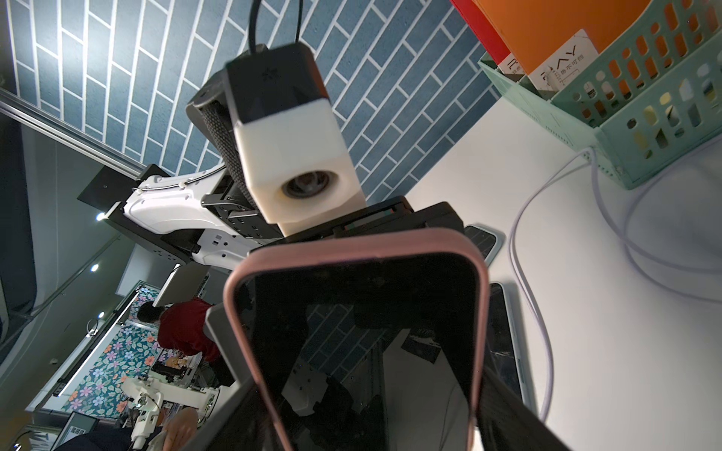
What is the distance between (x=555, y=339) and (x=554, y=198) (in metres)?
0.166

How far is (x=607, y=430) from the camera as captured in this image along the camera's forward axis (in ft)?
0.665

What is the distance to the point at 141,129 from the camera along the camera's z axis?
600 mm

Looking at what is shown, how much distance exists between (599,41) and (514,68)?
0.356 feet

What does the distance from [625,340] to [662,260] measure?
0.243 feet

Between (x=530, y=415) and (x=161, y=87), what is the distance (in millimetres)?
754

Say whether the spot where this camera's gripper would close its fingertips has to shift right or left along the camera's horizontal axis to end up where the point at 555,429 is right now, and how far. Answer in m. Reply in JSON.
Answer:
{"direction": "right", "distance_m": 0.172}

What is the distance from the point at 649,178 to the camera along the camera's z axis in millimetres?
256

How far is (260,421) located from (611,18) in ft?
1.444

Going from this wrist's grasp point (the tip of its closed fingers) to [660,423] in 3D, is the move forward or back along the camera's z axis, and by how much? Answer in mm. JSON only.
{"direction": "forward", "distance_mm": 88}

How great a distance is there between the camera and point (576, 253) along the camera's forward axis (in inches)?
10.95

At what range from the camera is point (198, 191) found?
0.268m

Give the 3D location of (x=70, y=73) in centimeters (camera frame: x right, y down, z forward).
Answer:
(-60.9, -30.9, 52.6)

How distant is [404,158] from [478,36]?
0.311 m

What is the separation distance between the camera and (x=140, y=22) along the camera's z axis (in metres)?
0.475

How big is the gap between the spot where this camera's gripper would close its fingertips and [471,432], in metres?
0.045

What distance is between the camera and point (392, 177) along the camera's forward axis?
68.7cm

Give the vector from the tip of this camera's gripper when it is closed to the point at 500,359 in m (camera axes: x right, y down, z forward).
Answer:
(0.153, 0.082, 0.190)

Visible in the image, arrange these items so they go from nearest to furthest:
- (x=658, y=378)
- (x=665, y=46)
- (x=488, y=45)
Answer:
(x=658, y=378) < (x=665, y=46) < (x=488, y=45)

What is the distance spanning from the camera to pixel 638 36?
0.254 m

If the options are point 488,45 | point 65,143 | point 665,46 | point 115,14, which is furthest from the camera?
point 65,143

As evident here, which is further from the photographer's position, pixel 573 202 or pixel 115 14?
pixel 115 14

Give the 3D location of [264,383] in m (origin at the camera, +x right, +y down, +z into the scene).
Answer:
(-0.031, 0.044, 0.080)

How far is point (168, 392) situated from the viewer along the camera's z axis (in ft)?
2.781

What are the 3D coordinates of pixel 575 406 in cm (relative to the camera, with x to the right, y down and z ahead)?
(18.7, 14.3, 22.3)

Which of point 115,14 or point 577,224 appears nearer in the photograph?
point 577,224

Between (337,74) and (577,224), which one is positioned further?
(337,74)
